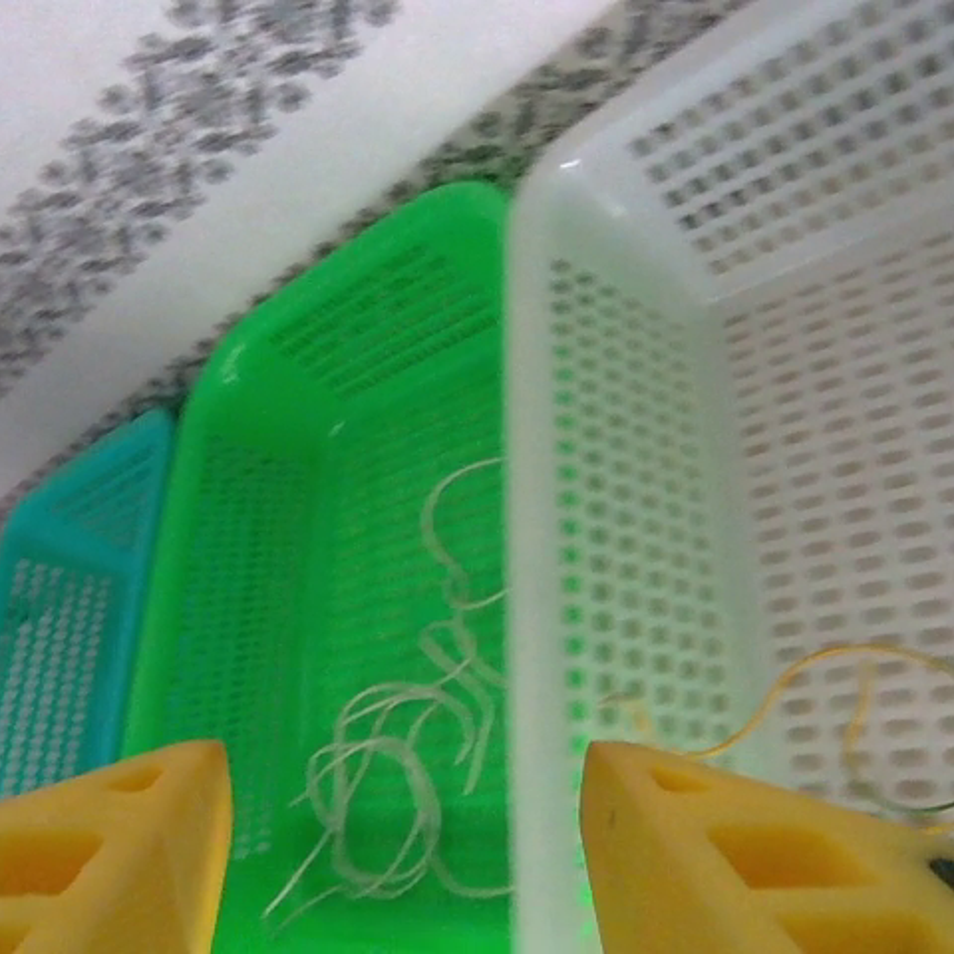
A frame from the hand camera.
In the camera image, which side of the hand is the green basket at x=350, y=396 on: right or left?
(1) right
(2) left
2
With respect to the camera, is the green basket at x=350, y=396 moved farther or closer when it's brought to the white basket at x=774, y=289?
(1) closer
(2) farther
1
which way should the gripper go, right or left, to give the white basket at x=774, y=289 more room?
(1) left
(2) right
1
